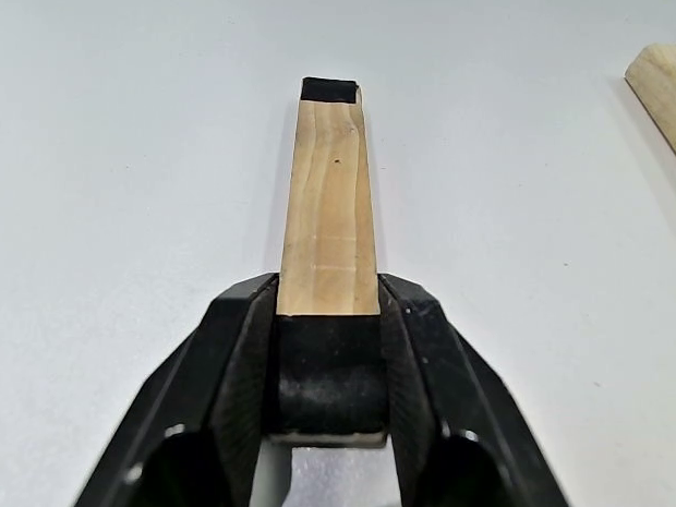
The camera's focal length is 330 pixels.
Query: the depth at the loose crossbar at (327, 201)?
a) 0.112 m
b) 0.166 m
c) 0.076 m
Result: a
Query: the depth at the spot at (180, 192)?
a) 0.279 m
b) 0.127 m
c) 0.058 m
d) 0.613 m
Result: b
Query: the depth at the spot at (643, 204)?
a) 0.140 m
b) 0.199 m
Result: a
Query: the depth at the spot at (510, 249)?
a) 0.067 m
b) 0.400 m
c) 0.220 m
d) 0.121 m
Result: d
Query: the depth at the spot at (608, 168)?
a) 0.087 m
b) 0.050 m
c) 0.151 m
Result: c
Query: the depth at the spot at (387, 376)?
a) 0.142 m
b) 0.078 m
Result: b
